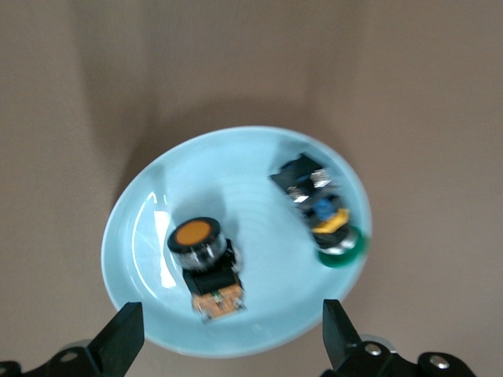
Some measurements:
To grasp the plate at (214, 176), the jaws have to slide left.
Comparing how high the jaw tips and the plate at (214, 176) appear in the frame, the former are lower.
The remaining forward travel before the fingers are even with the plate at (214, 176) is 4 cm.
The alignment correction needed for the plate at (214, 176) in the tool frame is 2 cm to the left and 7 cm up.
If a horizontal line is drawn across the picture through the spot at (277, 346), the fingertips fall above it.
